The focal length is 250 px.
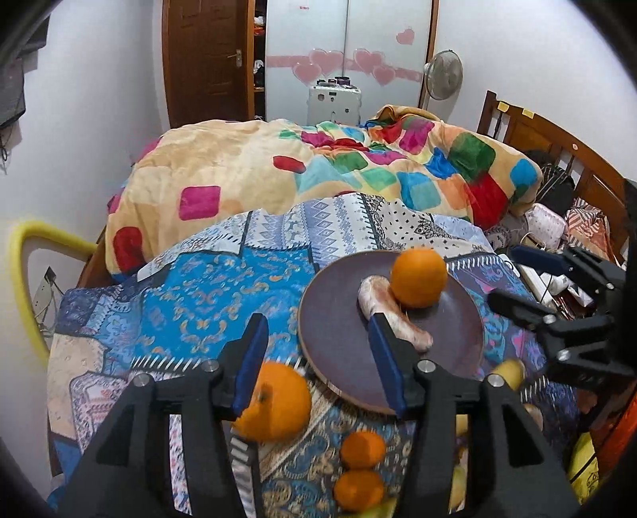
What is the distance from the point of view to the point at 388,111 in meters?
0.934

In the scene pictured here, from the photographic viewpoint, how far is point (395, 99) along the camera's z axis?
174.4 centimetres

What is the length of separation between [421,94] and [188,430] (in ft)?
7.785

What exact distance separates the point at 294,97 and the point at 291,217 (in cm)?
169.2

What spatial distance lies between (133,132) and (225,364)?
87.97 inches

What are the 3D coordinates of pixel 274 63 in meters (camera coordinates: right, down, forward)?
(-0.341, -1.478, 1.419)

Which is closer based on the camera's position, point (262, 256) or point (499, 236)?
point (262, 256)

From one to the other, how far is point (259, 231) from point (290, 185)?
0.456 ft

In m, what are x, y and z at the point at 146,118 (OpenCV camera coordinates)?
(-1.591, -1.277, 1.556)

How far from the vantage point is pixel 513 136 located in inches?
39.98

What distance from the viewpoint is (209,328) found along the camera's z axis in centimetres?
23.1

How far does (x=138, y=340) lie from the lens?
21.4cm

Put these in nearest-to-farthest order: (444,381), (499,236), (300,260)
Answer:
(444,381)
(300,260)
(499,236)

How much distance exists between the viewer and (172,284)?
320 mm

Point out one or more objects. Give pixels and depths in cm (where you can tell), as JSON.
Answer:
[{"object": "dark purple plate", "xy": [339, 318], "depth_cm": 24.3}, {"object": "peeled pinkish fruit segment", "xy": [392, 314]}, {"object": "colourful quilt", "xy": [318, 171], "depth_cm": 50.4}, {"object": "loose orange", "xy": [275, 401], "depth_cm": 14.3}, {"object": "wooden headboard", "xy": [557, 147]}]

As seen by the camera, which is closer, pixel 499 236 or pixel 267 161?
pixel 267 161

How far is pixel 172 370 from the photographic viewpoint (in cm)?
19.2

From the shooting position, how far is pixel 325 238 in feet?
1.388
